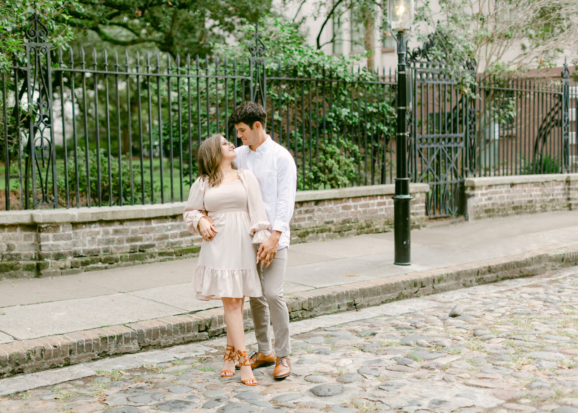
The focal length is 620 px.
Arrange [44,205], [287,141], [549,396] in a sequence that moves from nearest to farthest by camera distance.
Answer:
1. [549,396]
2. [44,205]
3. [287,141]

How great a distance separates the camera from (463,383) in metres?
3.96

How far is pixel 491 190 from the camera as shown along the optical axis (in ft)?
38.9

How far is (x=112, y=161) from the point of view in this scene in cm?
1103

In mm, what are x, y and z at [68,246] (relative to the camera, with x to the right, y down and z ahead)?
(-2469, 454, 7000)

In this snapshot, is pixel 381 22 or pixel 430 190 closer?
pixel 430 190

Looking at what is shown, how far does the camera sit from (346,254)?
8305 millimetres

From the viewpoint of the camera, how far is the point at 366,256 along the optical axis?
817cm

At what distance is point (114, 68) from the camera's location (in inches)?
291

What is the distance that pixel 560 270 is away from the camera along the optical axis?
813 cm

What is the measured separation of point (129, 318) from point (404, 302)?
2.88m

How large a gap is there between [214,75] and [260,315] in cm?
455

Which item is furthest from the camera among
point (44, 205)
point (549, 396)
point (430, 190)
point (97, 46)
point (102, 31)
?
point (97, 46)

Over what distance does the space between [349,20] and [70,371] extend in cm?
1561

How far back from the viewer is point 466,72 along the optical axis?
1100 centimetres

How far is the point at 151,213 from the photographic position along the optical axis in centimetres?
757

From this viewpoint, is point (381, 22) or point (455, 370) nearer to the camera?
point (455, 370)

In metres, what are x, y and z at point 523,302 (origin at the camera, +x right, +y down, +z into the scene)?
(2.35, 0.97, 6.25)

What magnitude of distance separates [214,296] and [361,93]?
270 inches

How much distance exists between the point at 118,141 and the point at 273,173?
3.74 meters

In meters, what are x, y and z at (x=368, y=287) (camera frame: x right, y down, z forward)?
(0.81, 0.82, 6.36)

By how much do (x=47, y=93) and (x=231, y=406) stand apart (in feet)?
15.3

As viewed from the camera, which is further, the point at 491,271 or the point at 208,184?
the point at 491,271
